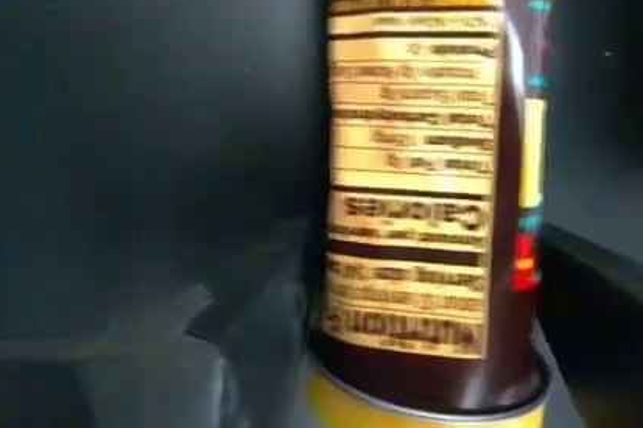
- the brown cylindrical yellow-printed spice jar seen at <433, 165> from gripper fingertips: 30 millimetres
